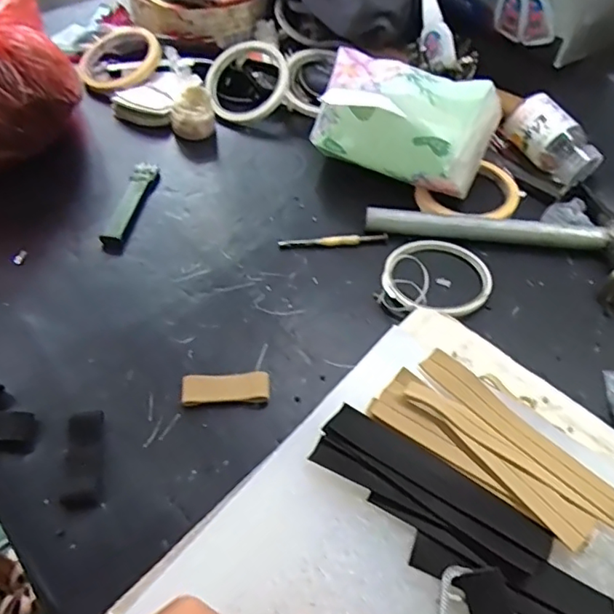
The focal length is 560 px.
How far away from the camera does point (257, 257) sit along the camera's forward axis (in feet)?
1.580

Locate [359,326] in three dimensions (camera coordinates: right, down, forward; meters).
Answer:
(0.040, 0.015, 0.433)

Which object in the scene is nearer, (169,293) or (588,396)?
(588,396)

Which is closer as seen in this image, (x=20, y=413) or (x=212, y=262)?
(x=20, y=413)

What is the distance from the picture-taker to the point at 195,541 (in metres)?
0.290

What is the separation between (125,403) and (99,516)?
7.6 centimetres

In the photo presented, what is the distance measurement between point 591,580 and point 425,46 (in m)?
0.460

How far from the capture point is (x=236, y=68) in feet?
2.030

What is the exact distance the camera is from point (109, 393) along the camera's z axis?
39.0cm

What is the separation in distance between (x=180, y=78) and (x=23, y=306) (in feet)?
1.006

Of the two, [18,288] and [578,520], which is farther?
[18,288]

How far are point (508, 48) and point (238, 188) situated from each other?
305mm

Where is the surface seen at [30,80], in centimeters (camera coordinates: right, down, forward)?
(-23.9, -19.7, 48.7)

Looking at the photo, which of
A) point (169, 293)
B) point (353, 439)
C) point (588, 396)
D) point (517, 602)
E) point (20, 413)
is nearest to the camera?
point (517, 602)

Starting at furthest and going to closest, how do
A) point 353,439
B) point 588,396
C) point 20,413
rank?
point 588,396 > point 20,413 > point 353,439

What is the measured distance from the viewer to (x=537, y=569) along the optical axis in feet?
0.916

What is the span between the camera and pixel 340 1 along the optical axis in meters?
0.584

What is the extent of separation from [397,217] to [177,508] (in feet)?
0.967

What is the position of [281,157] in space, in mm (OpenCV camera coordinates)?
(-26, -152, 570)

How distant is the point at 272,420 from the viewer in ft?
1.266

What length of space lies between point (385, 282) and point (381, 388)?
125 millimetres

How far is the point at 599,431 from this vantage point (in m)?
0.359

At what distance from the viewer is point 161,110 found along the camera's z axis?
1.897ft
